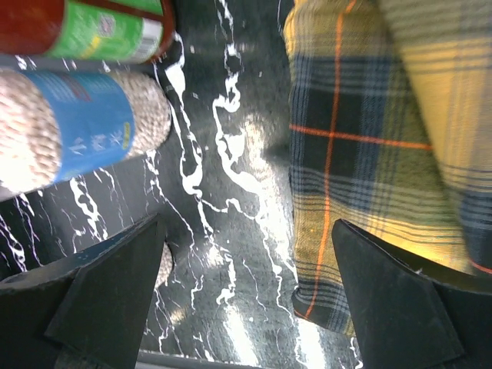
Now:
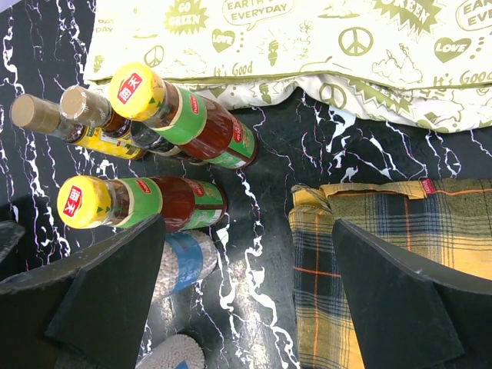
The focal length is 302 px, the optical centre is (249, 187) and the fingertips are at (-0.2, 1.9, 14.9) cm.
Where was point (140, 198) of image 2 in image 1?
out of view
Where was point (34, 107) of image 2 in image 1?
out of view
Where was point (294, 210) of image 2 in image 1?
[294, 10]
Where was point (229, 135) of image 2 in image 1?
out of view
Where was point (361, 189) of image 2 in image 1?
out of view
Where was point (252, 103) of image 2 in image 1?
out of view
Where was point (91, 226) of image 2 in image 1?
out of view
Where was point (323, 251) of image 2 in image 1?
[347, 94]
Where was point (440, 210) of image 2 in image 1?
out of view
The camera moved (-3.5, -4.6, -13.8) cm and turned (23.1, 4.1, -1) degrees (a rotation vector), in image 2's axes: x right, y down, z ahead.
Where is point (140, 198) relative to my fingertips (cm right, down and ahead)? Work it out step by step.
Match in image 1: out of view, so can't triangulate
Estimated depth ≈ 21.6 cm
Right of the camera = (x - centre x) × depth / focal length = (140 - 249) × 21.6 / 302 = -7.8 cm
Down from the camera = (y - centre y) × depth / focal length = (198 - 187) × 21.6 / 302 = 0.8 cm
Offset = (right, down, depth) - fingertips = (-7.8, 0.8, 21.6) - (-0.2, 1.9, 14.9) = (-7.6, -1.1, 6.7) cm
Between the fingers? no
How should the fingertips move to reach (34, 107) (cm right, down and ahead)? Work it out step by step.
Match in image 1: out of view, so can't triangulate
Estimated depth ≈ 25.2 cm
Right of the camera ≈ -18.1 cm
Down from the camera ≈ -6.8 cm
Offset = (right, down, depth) - fingertips = (-18.1, -6.8, 25.2) - (-0.2, 1.9, 14.9) = (-17.9, -8.7, 10.3) cm
Between the fingers? no
